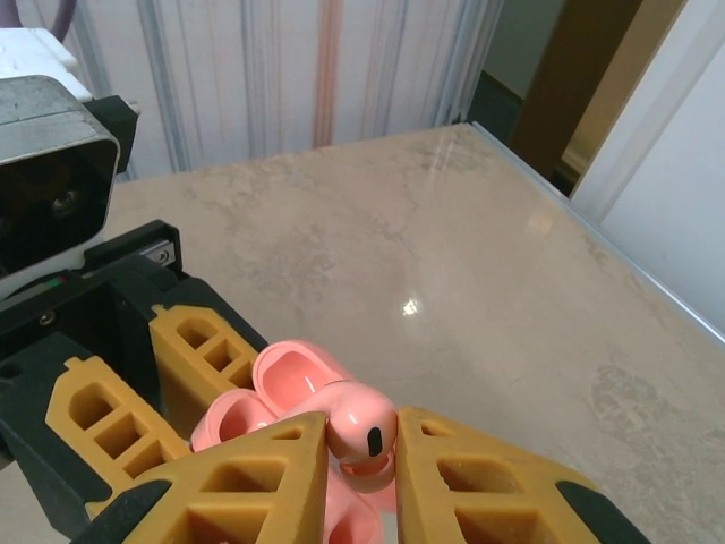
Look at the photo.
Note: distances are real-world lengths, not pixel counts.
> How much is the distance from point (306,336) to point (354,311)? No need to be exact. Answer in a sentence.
In the real scene, point (306,336) and point (354,311) are separated by 6 cm, point to point.
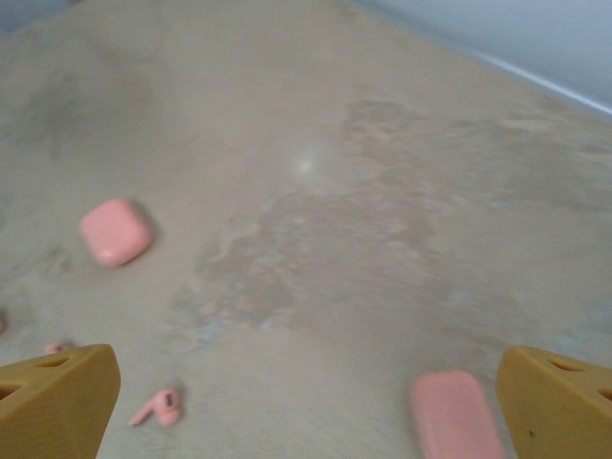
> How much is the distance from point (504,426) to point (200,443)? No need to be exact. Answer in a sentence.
In the real scene, point (504,426) and point (200,443) are separated by 19 cm, point to point.
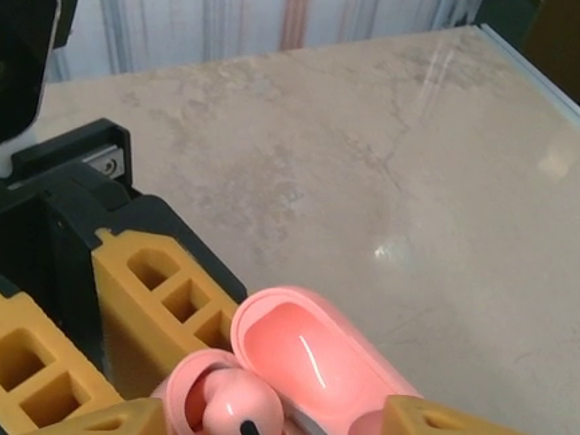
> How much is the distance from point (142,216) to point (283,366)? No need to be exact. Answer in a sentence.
In the real scene, point (142,216) and point (283,366) are separated by 6 cm, point to point.
